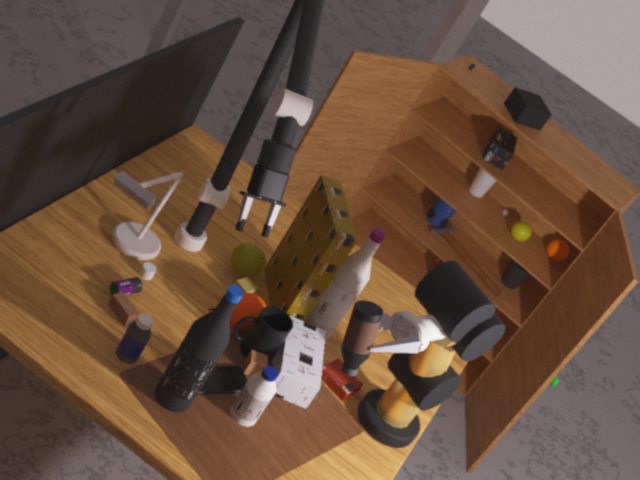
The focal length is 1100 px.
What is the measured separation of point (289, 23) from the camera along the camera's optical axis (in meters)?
2.266

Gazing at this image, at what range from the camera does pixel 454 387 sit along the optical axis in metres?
2.277

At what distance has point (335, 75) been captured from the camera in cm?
497.2

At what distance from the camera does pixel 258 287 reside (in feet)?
8.263

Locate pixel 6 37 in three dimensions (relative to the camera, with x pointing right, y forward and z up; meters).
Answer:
(-1.127, 3.941, 0.728)

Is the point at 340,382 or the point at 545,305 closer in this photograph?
the point at 340,382

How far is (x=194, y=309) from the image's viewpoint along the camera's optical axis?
2.357m

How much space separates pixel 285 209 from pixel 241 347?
1.907 feet

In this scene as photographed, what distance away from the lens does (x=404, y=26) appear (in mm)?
5800

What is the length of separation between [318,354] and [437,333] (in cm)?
35.2

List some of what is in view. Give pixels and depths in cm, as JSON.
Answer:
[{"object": "box", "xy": [311, 250], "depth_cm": 236.1}]

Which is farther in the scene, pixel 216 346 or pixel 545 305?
pixel 545 305

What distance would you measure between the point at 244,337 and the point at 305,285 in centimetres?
17.1

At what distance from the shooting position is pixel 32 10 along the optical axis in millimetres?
4162

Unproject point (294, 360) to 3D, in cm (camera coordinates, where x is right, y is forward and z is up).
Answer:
(-5.3, 227.9, -25.0)

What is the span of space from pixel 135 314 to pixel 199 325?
10.02 inches

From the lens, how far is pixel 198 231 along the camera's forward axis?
2479 millimetres

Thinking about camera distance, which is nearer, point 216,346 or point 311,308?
point 216,346
